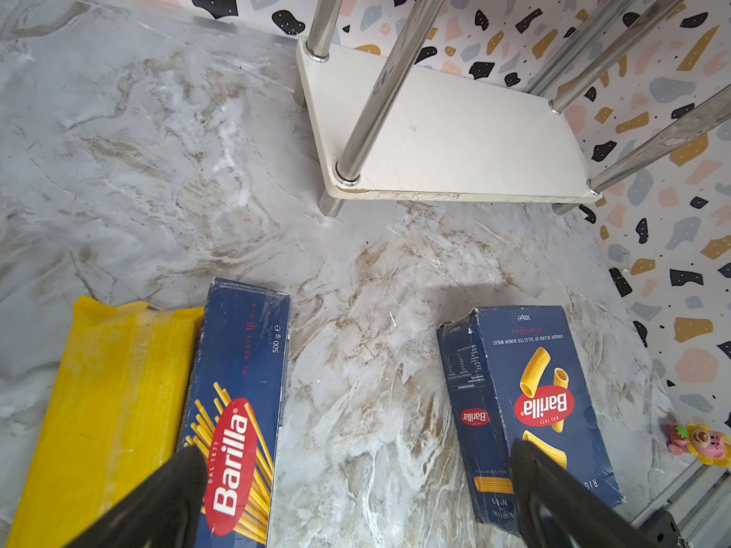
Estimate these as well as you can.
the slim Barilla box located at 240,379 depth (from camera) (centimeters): 23.8
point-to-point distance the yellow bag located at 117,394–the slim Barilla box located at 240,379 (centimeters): 8.3
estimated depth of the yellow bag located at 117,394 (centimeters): 21.4
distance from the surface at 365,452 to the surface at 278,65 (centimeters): 46.4
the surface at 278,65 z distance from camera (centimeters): 42.7
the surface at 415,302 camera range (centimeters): 37.8
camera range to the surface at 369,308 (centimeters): 34.9
